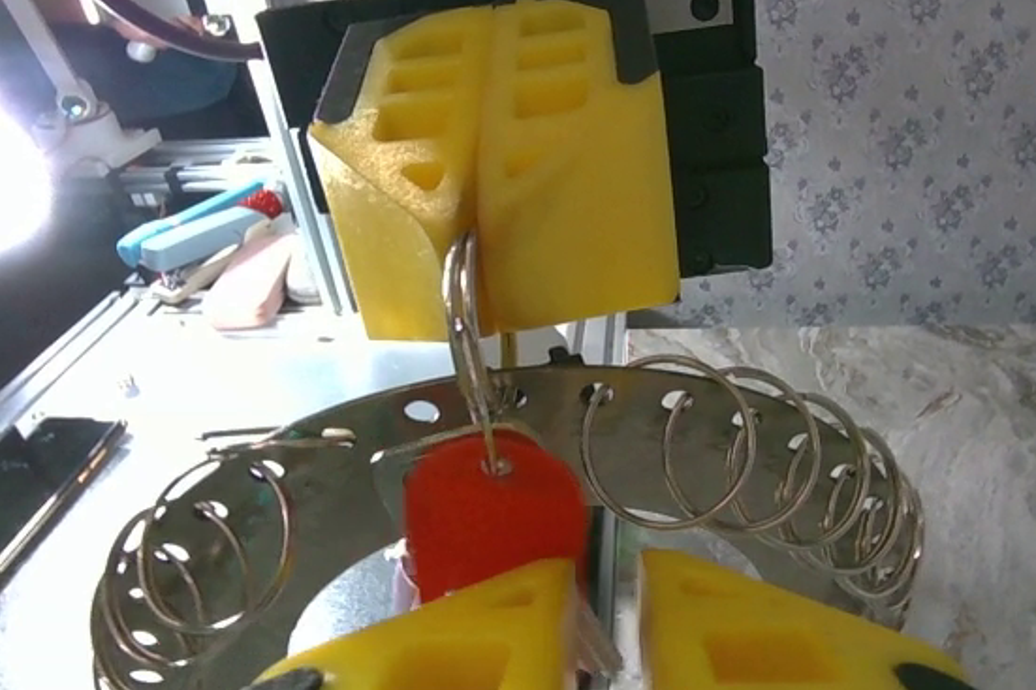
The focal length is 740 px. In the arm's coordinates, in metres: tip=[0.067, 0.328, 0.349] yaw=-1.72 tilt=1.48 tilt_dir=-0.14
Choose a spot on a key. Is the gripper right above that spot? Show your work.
Key: at (489, 508)
Spot straight below the gripper: below the picture
Gap right in the picture: about -0.016 m
Gap up in the picture: about 0.013 m
Picture right, in the arm's axes = (cos(yaw), sin(yaw)) = (cos(-1.72), sin(-1.72)) = (-0.149, -0.989)
Picture up, in the arm's axes = (-sin(yaw), cos(yaw)) = (0.989, -0.149)
Move = gap right * picture right + gap up * picture up = -0.016 * (-0.149, -0.989) + 0.013 * (0.989, -0.149) = (0.015, 0.014) m
New position = tip + move = (0.067, 0.328) + (0.015, 0.014) = (0.082, 0.342) m
Distance to move = sqrt(0.015^2 + 0.014^2) = 0.021 m
Lined up (within 0.02 m)? 0.021 >= 0.02, so no
